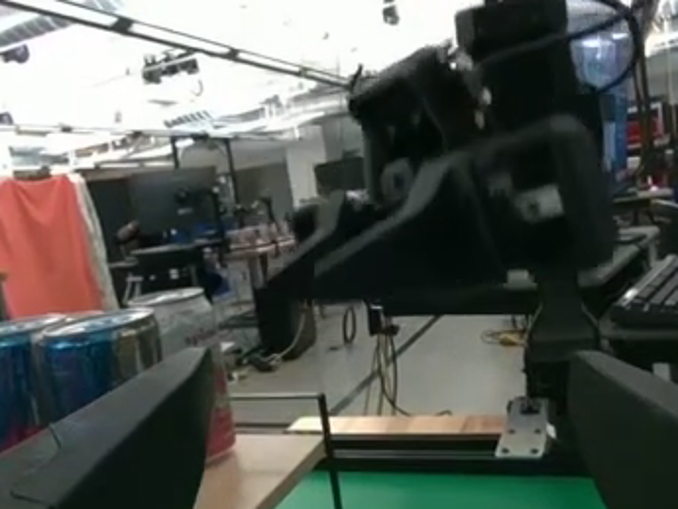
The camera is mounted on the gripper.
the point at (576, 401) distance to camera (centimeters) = 10.5
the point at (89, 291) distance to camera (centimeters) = 527.1
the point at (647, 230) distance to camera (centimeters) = 135.8
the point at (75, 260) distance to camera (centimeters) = 520.4
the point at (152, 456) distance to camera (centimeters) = 7.9
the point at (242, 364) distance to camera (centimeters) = 441.6
